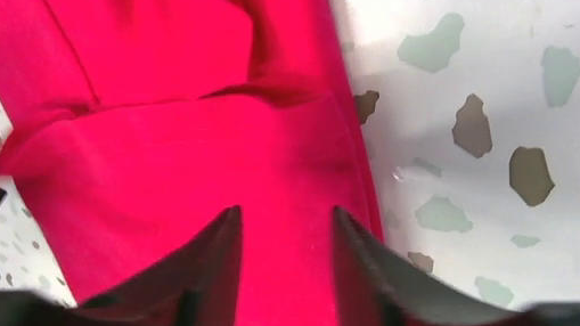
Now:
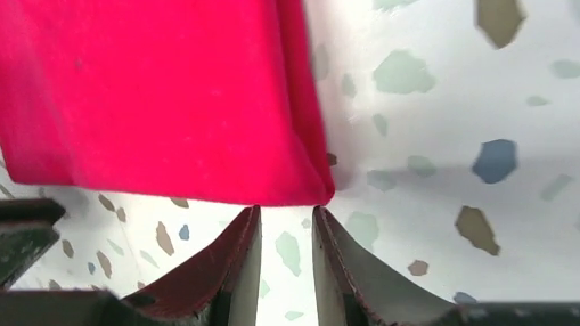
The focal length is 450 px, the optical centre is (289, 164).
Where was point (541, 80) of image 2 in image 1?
out of view
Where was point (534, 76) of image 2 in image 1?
out of view
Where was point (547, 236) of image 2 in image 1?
out of view
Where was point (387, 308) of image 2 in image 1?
on the gripper
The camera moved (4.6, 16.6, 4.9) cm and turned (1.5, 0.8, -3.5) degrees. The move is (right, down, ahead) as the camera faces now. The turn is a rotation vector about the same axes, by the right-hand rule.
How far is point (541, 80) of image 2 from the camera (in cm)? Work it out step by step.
In image 1: out of view, so can't triangulate
Depth ≈ 12.5 cm
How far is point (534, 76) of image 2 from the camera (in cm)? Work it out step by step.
In image 1: out of view, so can't triangulate
Depth ≈ 12.6 cm
